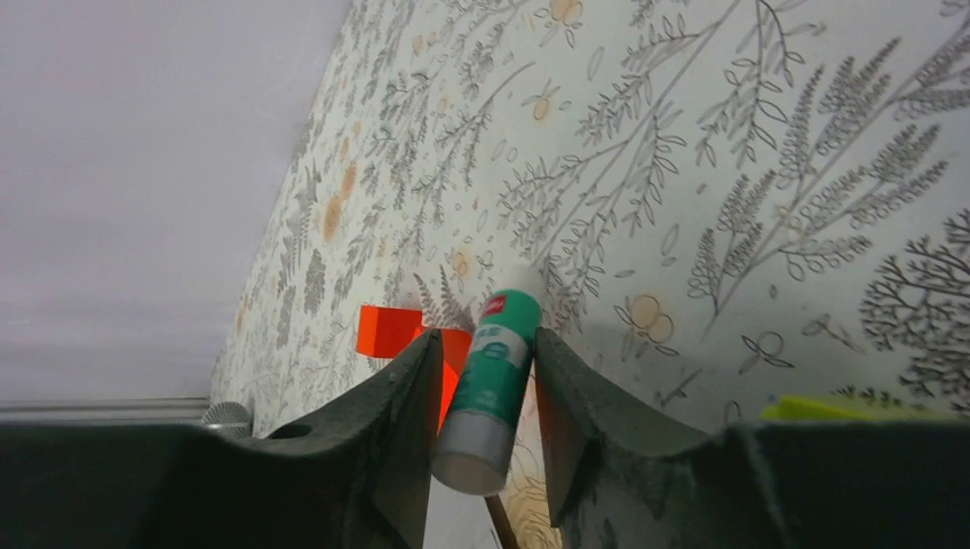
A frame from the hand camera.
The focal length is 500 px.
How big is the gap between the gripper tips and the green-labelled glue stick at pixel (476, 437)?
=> 4.1 centimeters
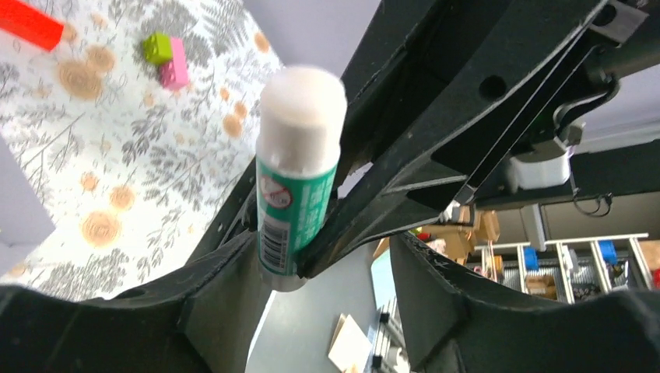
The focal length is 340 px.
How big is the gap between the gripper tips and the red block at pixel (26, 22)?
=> 38.9 centimeters
